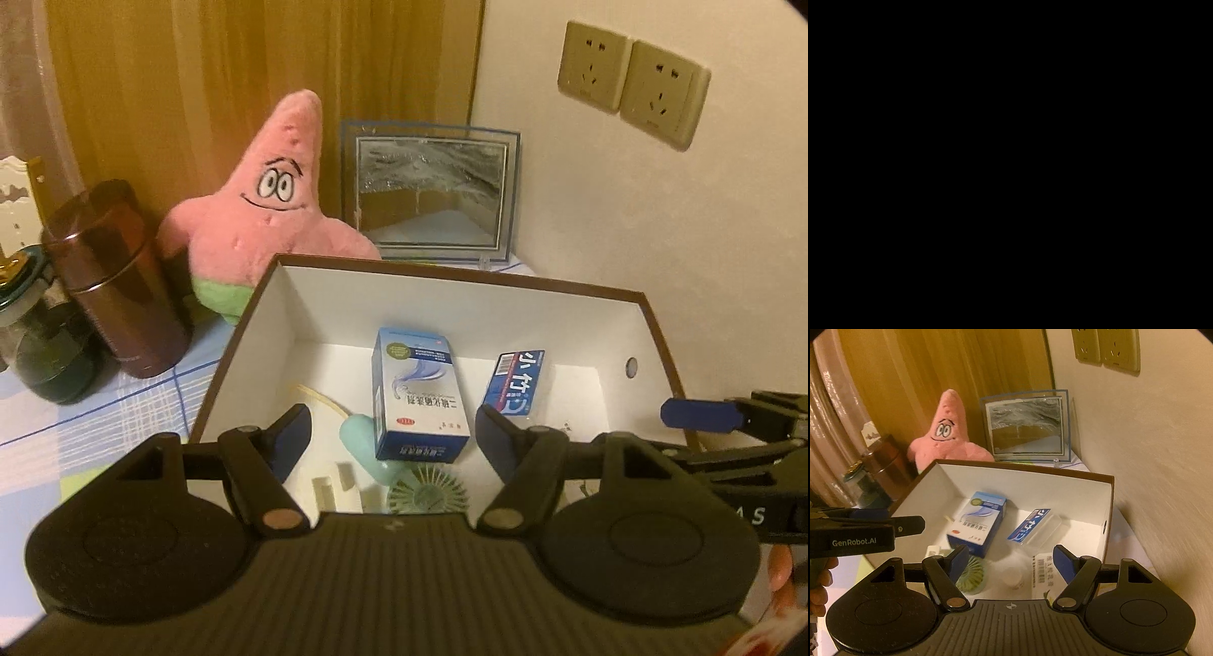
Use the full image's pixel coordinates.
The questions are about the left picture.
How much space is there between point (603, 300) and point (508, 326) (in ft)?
0.306

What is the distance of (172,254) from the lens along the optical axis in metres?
0.337

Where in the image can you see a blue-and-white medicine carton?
(419, 393)

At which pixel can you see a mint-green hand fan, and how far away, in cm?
(429, 492), 25.8 cm

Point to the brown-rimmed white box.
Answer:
(283, 312)

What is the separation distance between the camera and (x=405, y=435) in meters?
0.257

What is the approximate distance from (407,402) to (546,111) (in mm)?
365

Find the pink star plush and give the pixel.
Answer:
(267,212)

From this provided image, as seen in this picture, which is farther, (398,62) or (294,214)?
(398,62)

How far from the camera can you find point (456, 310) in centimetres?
33.3

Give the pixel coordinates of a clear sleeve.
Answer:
(515, 388)

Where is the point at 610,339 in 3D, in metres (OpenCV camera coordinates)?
(0.216, 0.019, 0.334)

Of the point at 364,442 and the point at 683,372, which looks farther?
the point at 683,372

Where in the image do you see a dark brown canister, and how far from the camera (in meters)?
[117, 282], 0.275 meters

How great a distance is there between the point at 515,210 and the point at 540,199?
51 mm

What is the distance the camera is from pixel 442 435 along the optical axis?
0.260 metres

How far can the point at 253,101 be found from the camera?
12.77 inches

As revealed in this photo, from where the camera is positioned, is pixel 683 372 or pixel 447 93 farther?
pixel 447 93

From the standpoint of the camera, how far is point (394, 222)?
454 millimetres

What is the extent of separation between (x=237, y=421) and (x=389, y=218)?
30.0cm

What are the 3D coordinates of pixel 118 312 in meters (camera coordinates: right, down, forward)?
(-0.262, -0.007, 0.290)

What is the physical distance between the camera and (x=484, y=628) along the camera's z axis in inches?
1.43

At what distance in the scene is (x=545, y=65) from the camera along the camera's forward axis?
33.8 cm
